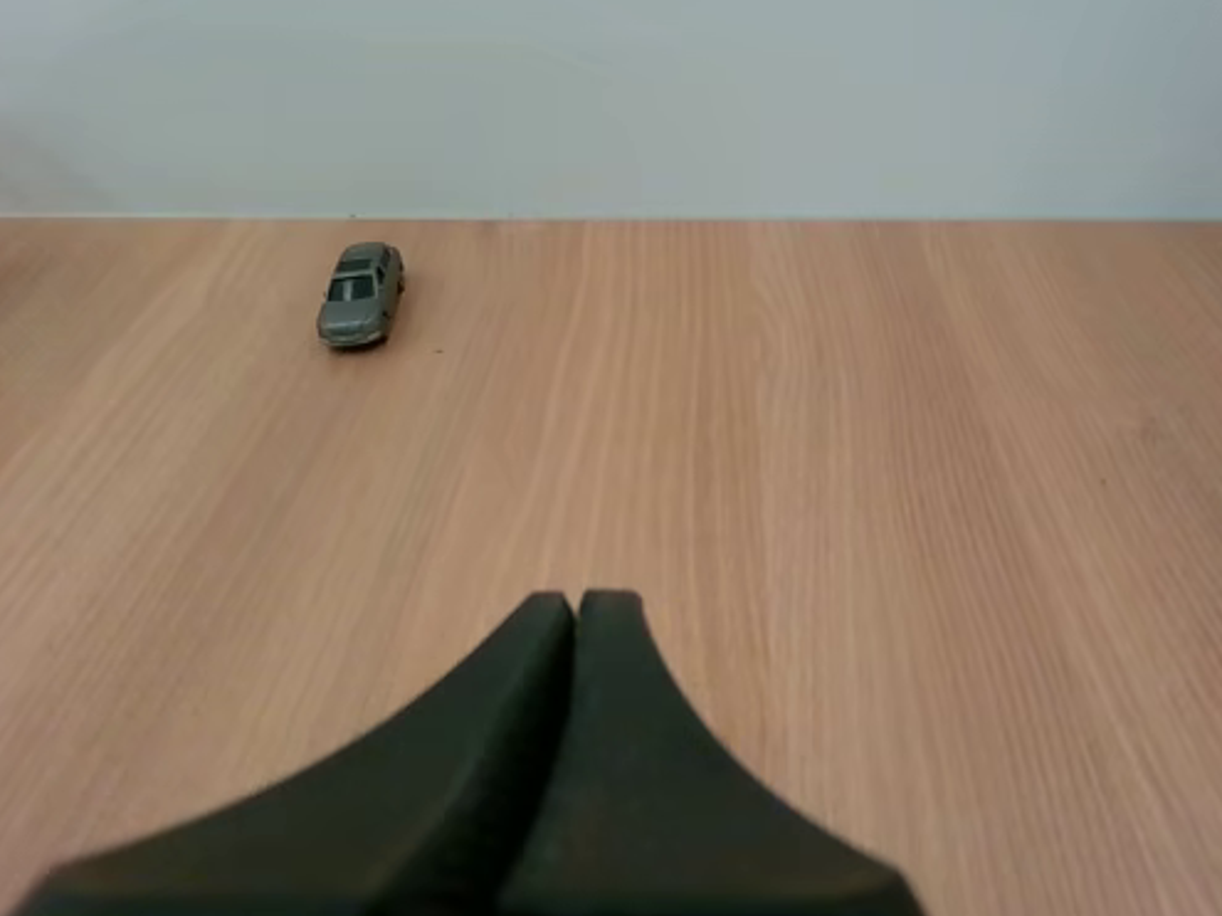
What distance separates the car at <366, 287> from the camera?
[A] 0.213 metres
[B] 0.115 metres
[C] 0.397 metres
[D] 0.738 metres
[C] 0.397 metres

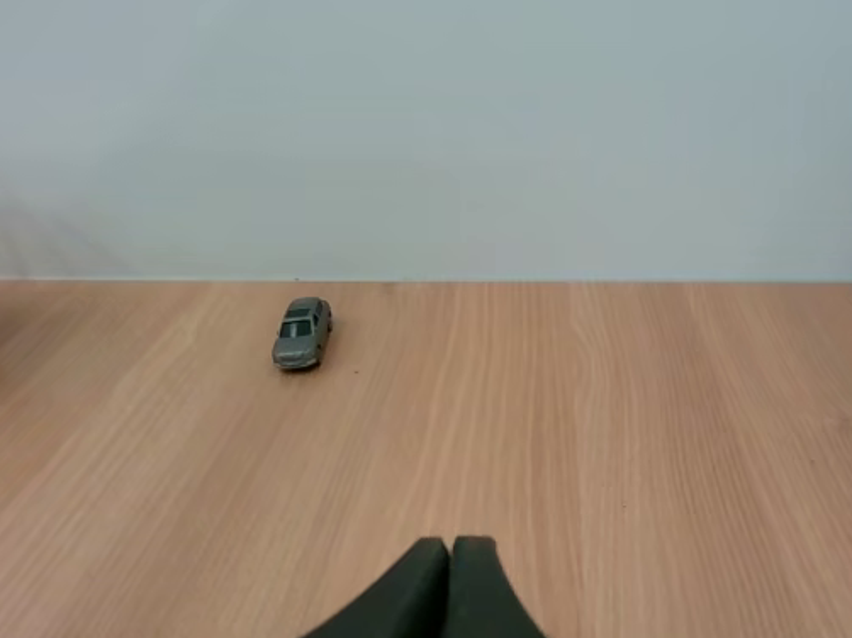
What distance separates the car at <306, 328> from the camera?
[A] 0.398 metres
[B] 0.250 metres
[A] 0.398 metres

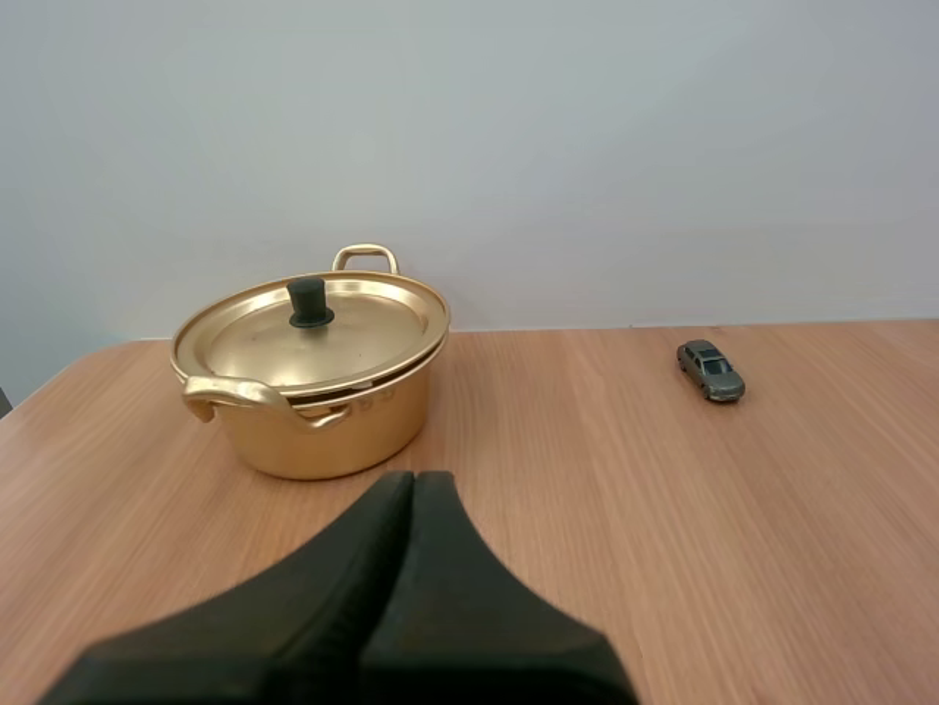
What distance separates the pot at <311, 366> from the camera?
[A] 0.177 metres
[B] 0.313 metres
[B] 0.313 metres

